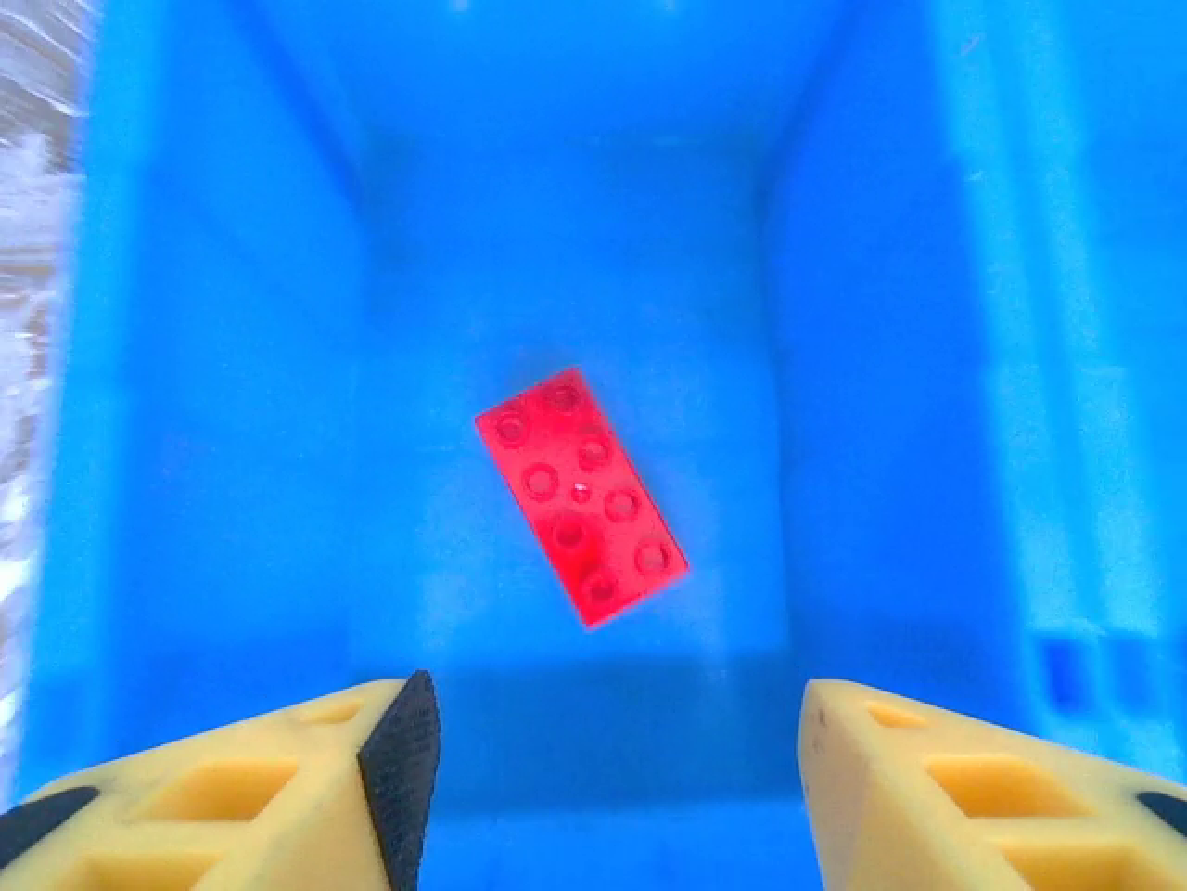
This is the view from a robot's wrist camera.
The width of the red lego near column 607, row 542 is 3.1 cm.
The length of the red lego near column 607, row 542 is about 6.4 cm.
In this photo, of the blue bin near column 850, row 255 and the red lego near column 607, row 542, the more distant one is the red lego.
